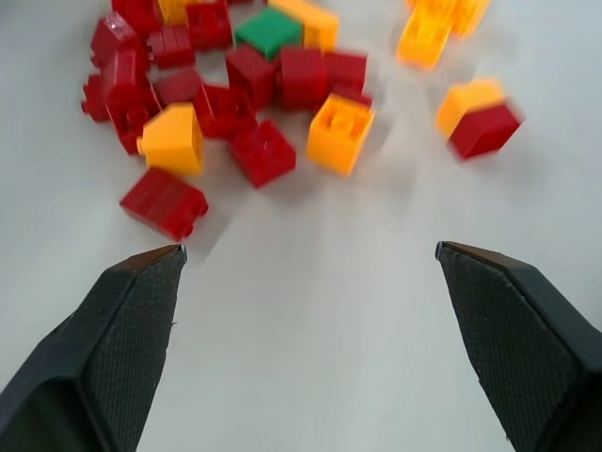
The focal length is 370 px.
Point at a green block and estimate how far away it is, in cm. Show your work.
Pixel: (273, 30)
Endpoints: (247, 22), (293, 44)
Size in the image = sqrt((293 - 247)**2 + (44 - 22)**2) = 51 px
Real size ~ 3.6 cm
Depth = focal length * real size / size in the image = 370 * 3.6 / 51 = 26.1 cm
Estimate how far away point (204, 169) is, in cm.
23.5
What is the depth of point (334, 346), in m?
0.189
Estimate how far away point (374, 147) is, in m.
0.246
